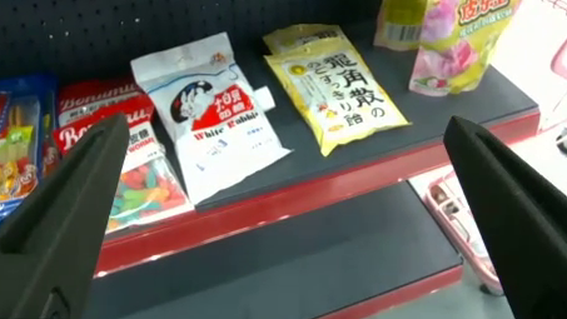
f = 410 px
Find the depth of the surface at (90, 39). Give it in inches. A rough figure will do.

In camera coordinates, the surface at (90, 39) has a depth of 22 inches.

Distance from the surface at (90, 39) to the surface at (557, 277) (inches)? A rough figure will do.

The estimated distance from the surface at (90, 39) to the surface at (557, 277) is 24 inches.

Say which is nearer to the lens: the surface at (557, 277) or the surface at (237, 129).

When the surface at (557, 277) and the surface at (237, 129) are compared by distance to the camera, the closer is the surface at (557, 277).

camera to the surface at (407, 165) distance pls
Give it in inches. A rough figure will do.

The camera sees the surface at (407, 165) at a depth of 22 inches.

